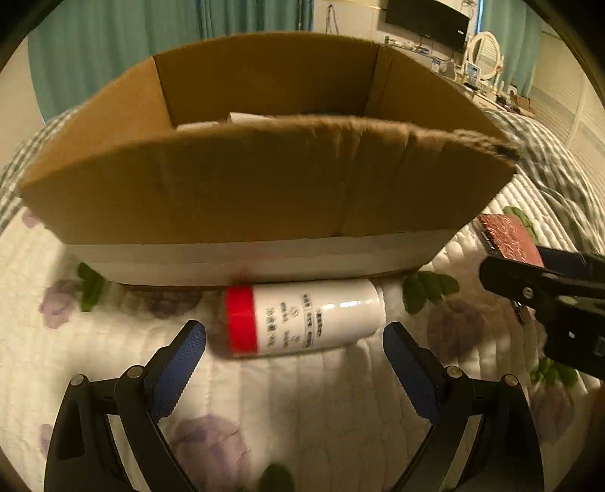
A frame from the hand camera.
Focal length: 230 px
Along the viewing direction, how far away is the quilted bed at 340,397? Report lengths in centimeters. 10.5 centimeters from the camera.
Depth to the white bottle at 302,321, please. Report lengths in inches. Estimated at 4.2 inches.
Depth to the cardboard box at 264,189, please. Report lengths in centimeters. Roughly 6.0 centimeters.
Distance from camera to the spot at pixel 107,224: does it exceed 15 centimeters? nope
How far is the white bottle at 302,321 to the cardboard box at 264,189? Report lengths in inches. approx 2.6 inches
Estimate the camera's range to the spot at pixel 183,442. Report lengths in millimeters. About 82 millimeters from the camera.
